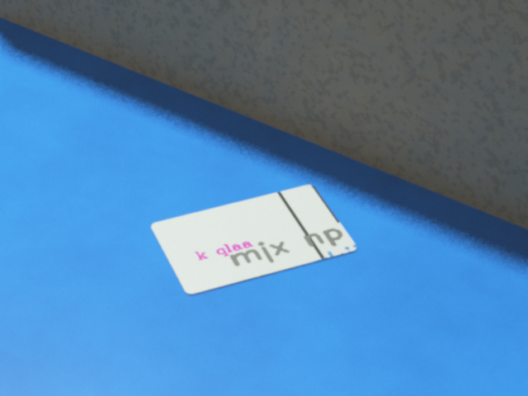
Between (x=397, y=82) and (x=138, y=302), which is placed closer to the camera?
(x=138, y=302)

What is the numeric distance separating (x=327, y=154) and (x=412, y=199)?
5.5 centimetres

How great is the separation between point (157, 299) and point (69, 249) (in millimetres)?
55

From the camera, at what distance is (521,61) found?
1.894ft

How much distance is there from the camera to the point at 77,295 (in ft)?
1.924

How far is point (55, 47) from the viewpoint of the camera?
74.9 centimetres

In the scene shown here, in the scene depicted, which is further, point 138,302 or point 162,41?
point 162,41

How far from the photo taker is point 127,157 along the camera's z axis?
668 mm

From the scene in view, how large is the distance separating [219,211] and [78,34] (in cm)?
17.0

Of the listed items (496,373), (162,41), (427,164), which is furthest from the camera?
(162,41)

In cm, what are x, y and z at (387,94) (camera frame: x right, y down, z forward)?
(6.0, -5.1, 63.3)

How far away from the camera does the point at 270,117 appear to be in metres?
0.688

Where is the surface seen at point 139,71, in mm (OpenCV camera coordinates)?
(-70, -71, 728)

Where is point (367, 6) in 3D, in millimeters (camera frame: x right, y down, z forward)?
(49, -90, 611)

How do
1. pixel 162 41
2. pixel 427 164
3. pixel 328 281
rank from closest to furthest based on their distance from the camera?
pixel 328 281 → pixel 427 164 → pixel 162 41

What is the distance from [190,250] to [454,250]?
0.125 metres

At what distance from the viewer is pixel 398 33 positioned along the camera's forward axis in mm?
609

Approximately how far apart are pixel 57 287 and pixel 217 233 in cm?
8.1

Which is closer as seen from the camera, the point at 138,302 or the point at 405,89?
the point at 138,302

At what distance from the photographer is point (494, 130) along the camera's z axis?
60.7cm

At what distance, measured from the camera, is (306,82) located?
65.9 cm

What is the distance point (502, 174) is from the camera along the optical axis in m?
0.618

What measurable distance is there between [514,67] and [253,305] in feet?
0.520
